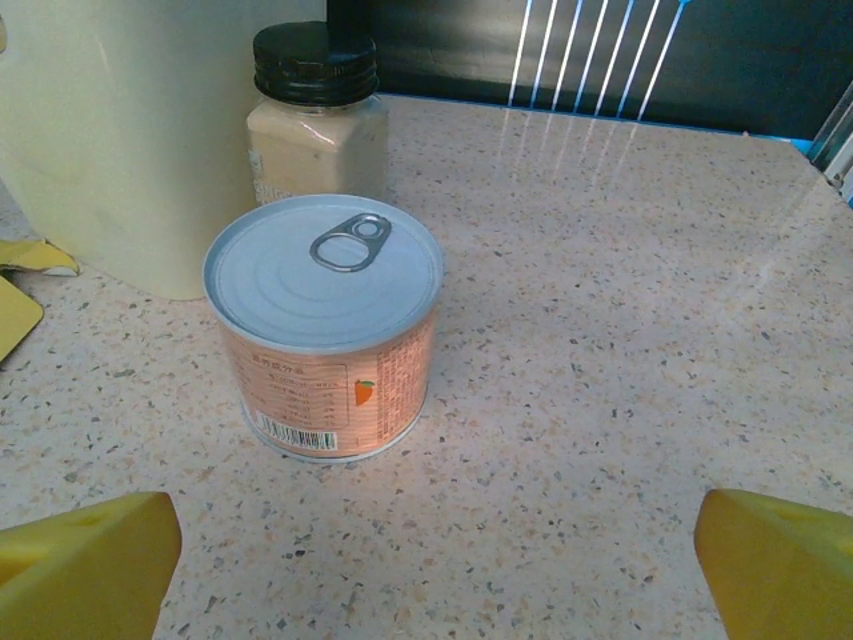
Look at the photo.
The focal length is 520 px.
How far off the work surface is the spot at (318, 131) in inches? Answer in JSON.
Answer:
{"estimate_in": 3.3}
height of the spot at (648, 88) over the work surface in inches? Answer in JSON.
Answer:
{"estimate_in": 0.7}
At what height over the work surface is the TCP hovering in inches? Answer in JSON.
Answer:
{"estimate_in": 3.1}
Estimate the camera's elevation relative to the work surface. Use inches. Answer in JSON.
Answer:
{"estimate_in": 6.7}
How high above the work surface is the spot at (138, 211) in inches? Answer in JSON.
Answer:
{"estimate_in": 1.8}
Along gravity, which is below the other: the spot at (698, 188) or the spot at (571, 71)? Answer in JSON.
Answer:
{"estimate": "spot at (698, 188)"}
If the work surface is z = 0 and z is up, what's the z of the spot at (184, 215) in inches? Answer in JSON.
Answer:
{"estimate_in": 1.8}
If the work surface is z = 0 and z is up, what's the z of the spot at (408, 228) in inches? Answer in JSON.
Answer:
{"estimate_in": 2.4}
